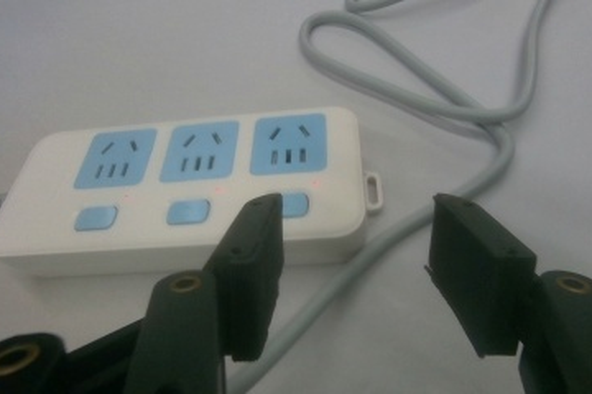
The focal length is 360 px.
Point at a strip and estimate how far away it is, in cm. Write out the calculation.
Position in the image: (176, 192)
Endpoints: (1, 210), (380, 181)
Span in the image = √((380 - 1)² + (210 - 181)²) = 380 px
Real span ≈ 17.7 cm
Distance = focal length × real span / span in the image = 360 × 17.7 / 380 = 16.8 cm
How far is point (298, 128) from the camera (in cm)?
16.9
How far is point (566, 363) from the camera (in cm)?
5.3
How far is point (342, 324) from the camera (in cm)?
14.9
